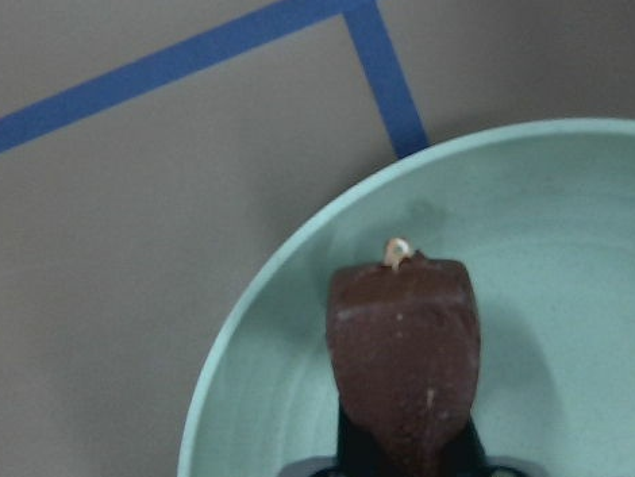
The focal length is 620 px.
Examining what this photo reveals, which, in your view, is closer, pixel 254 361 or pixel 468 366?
pixel 468 366

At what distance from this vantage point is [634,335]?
6.42 inches

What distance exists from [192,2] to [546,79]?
0.333 feet

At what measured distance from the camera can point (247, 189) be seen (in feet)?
0.594

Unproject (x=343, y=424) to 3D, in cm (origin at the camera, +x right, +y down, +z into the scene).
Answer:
(0.6, 4.1, 14.0)

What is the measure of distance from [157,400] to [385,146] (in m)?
0.102

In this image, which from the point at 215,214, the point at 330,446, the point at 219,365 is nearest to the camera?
the point at 330,446

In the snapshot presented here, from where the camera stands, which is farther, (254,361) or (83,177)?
(83,177)

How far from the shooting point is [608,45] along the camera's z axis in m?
0.159

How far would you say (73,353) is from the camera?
19.7 cm

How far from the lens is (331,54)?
173 mm

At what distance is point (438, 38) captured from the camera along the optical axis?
0.547 feet

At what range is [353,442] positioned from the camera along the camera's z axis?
0.435 feet

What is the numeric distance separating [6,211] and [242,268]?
7.6 cm

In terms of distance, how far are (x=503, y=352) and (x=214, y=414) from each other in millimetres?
79

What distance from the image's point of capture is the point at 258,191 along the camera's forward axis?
18.1cm

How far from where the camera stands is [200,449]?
0.167 m

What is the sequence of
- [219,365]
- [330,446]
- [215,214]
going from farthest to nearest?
[215,214] > [219,365] > [330,446]

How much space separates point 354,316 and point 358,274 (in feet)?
0.040

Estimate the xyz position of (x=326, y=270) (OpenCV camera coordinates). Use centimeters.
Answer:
(0.2, 0.8, 16.4)

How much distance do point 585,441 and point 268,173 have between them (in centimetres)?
11.5

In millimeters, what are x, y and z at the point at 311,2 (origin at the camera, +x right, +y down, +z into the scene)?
(-2, -66, 172)

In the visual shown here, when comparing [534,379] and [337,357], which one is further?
[534,379]
